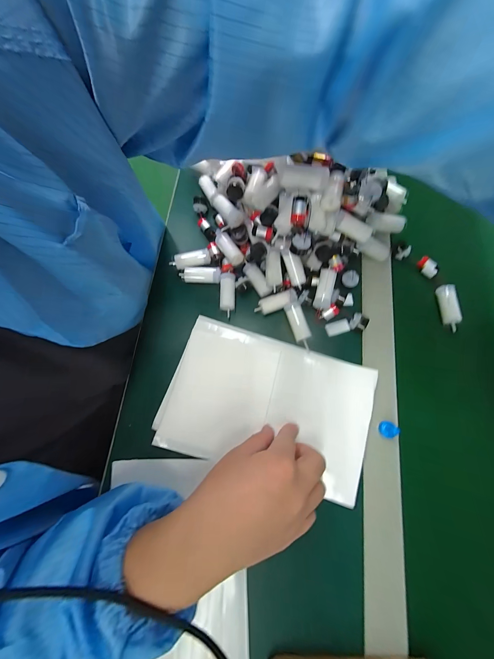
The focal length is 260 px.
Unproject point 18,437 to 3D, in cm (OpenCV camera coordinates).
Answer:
(-17.5, 8.3, 19.8)

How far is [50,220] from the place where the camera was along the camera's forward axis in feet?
0.532

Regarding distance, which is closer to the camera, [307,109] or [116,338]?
[307,109]

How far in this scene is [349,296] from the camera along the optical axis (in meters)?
0.353

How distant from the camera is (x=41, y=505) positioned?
0.239 meters

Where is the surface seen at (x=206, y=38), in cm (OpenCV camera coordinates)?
(-2.2, -15.4, 13.6)

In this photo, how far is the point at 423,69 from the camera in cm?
14.8

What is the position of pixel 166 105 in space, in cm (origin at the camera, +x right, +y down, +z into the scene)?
(-5.3, -14.6, 16.8)

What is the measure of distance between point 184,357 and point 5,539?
0.727 ft

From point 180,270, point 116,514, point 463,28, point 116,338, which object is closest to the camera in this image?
point 463,28

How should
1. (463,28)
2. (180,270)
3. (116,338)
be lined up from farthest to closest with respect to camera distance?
(180,270) > (116,338) > (463,28)

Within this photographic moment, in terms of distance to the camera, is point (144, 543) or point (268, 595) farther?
point (268, 595)

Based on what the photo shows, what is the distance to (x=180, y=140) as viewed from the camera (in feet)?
0.656

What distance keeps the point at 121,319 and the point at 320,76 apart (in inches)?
10.13

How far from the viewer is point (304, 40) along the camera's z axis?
0.470 ft

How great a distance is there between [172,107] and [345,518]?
475mm

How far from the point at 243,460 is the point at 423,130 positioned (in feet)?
0.903

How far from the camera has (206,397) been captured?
0.325 meters

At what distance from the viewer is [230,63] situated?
0.142 meters

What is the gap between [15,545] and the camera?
0.235 m

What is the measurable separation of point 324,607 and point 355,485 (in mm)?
140

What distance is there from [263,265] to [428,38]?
9.30 inches
